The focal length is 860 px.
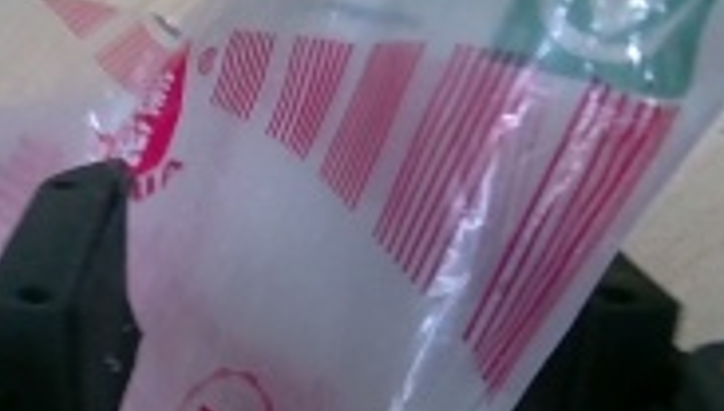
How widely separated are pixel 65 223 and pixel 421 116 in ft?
0.122

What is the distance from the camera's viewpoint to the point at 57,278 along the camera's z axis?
0.075 metres

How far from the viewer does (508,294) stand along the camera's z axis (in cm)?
7.1

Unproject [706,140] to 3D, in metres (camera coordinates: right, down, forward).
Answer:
(0.052, -0.010, 0.141)

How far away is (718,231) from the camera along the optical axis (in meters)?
0.133

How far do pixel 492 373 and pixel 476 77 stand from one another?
0.080ft

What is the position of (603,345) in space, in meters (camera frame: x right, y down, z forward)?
(0.021, 0.012, 0.078)

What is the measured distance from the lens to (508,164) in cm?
7.1

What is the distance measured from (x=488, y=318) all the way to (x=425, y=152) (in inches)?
0.59

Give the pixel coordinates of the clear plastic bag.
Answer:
(342, 250)

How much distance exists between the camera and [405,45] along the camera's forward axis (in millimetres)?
79

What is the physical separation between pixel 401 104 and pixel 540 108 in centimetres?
1.3

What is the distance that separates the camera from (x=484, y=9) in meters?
0.075

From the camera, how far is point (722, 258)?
13.1 centimetres

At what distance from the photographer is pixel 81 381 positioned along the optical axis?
7.3cm
